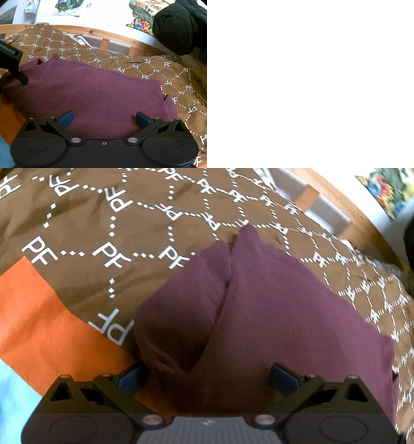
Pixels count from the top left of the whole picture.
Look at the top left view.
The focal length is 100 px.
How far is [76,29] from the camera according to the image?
0.550 m

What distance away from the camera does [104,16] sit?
55.2cm

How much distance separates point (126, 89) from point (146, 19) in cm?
63.5

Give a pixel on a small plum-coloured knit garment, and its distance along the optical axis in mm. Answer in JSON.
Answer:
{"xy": [90, 93], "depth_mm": 210}

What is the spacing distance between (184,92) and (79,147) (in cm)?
38.5

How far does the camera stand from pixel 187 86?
296mm

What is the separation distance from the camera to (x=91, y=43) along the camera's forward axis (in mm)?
614

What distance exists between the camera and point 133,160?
1.52 inches

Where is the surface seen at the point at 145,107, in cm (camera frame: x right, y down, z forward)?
(9.0, 4.1, 19.8)

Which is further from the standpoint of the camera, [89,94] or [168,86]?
[168,86]

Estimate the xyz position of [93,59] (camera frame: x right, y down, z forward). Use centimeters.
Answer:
(-5.0, -12.5, 38.8)

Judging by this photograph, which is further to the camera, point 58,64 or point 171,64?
point 171,64

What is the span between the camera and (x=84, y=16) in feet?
1.830

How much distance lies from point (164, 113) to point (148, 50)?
0.541 m

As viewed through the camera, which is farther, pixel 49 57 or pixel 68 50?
pixel 68 50

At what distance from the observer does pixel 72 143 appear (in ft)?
0.172

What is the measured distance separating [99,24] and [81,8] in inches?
7.87

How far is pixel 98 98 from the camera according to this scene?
7.86 inches

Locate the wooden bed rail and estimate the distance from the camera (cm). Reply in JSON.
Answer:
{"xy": [116, 36], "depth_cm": 55.5}
